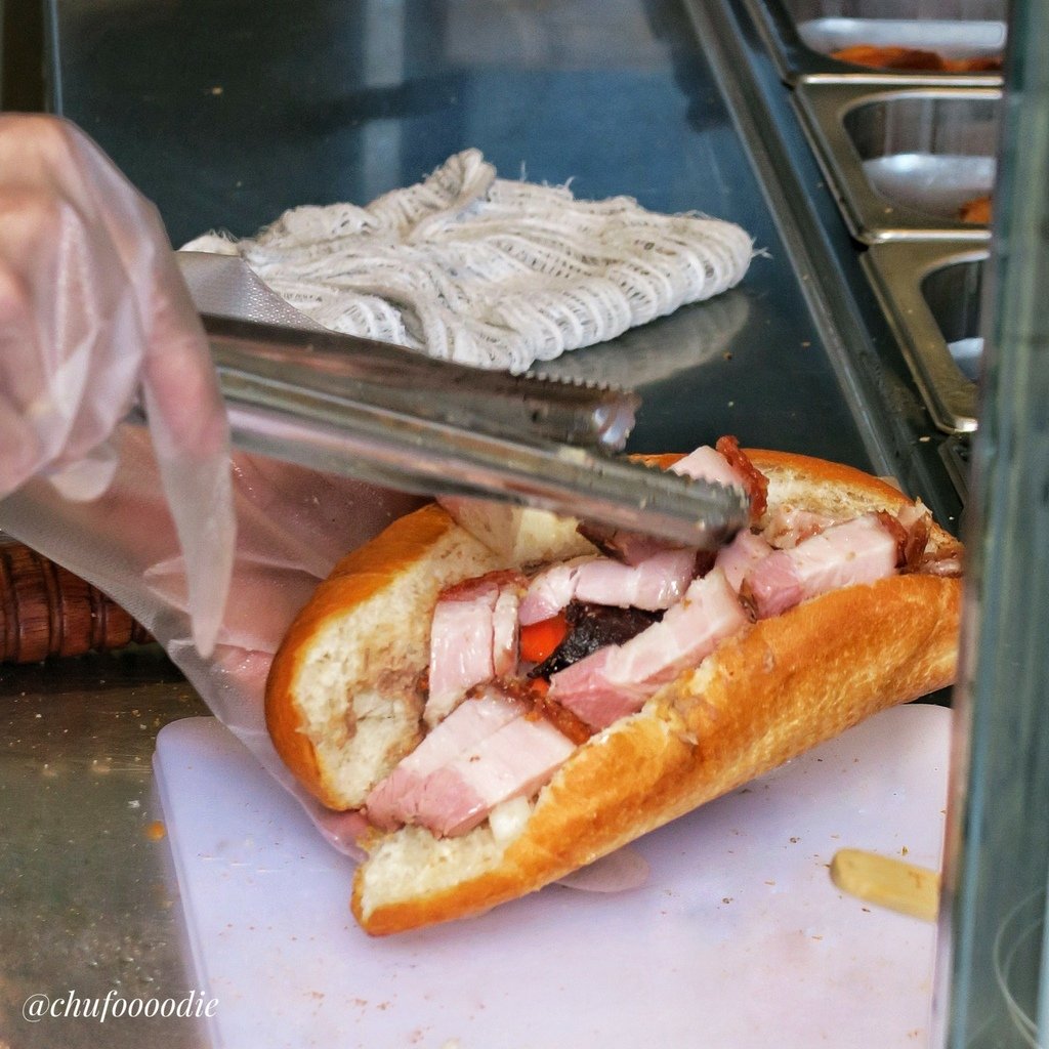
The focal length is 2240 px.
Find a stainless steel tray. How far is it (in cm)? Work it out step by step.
Pixel: (904, 155)
Edges: (802, 121), (994, 183)
Span in the image = √((994 − 802)² + (183 − 121)²) = 202 px
Actual span ≈ 9.8 cm
Distance from the camera = focal length × actual span ÷ span in the image = 2240 × 9.8 ÷ 202 = 108.7 cm
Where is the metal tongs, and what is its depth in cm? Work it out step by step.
Pixel: (435, 420)
Edges: (205, 328), (742, 525)
Span in the image = √((742 − 205)² + (525 − 328)²) = 572 px
Actual span ≈ 15.0 cm
Distance from the camera = focal length × actual span ÷ span in the image = 2240 × 15.0 ÷ 572 = 58.7 cm
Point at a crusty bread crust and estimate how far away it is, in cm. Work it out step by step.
Pixel: (676, 723)
Edges: (357, 875), (960, 581)
Span in the image = √((960 − 357)² + (875 − 581)²) = 671 px
Actual span ≈ 20.2 cm
Distance from the camera = focal length × actual span ÷ span in the image = 2240 × 20.2 ÷ 671 = 67.4 cm
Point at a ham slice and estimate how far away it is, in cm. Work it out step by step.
Pixel: (651, 654)
Edges: (567, 708), (737, 597)
Span in the image = √((737 − 567)² + (708 − 597)²) = 203 px
Actual span ≈ 6.2 cm
Distance from the camera = focal length × actual span ÷ span in the image = 2240 × 6.2 ÷ 203 = 68.4 cm
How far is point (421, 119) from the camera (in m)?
1.11
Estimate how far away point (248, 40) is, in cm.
120.2
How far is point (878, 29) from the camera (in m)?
1.23
